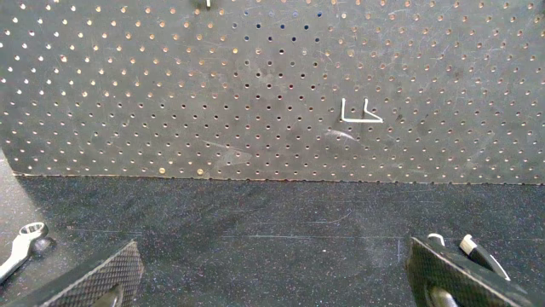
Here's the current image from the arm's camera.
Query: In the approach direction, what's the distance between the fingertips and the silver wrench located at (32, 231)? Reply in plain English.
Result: Measured along the approach axis, the fingertips are short of the silver wrench located at (32, 231) by 14.1 cm.
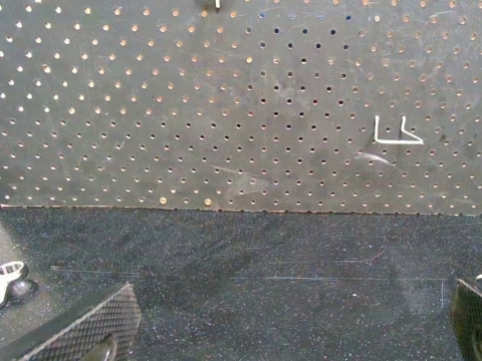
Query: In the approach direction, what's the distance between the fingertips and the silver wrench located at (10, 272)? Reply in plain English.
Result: Measured along the approach axis, the fingertips are short of the silver wrench located at (10, 272) by 14.1 cm.
